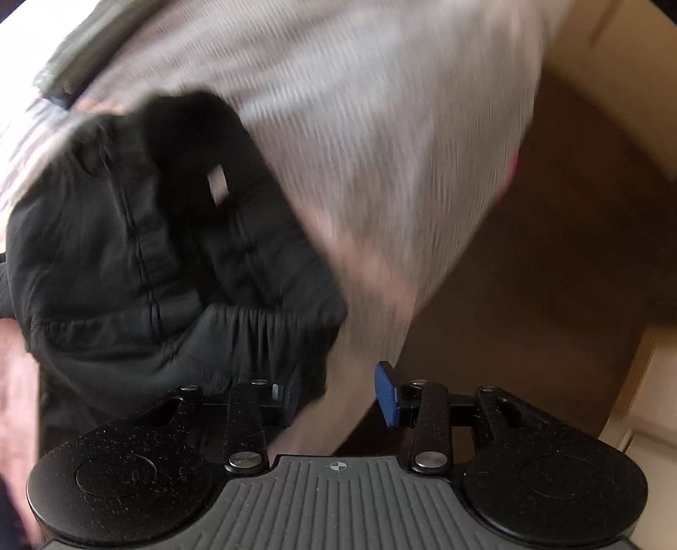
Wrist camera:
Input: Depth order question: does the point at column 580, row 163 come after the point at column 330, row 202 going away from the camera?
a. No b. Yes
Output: b
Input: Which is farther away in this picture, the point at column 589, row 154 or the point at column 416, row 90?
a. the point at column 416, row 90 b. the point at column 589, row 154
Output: b
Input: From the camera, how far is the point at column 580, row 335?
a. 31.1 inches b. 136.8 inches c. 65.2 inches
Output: a
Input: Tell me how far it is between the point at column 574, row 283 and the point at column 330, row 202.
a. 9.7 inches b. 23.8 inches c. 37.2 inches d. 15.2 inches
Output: c
